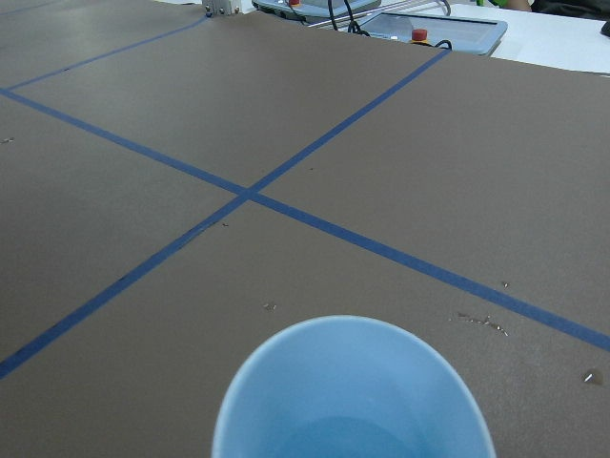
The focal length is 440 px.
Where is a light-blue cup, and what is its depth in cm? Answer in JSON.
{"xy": [334, 405], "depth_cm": 17.8}
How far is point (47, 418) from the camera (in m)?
0.207
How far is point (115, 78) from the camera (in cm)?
55.1
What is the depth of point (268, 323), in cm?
24.5
